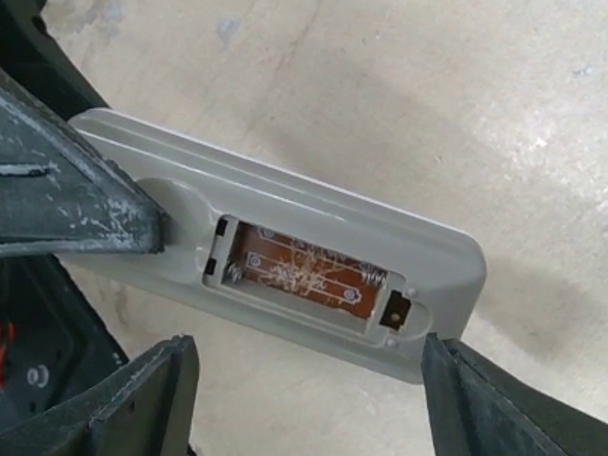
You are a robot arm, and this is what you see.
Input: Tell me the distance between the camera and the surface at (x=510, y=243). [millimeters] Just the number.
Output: 235
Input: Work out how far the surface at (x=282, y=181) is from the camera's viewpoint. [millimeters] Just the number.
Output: 186
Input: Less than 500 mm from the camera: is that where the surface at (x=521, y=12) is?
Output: Yes.
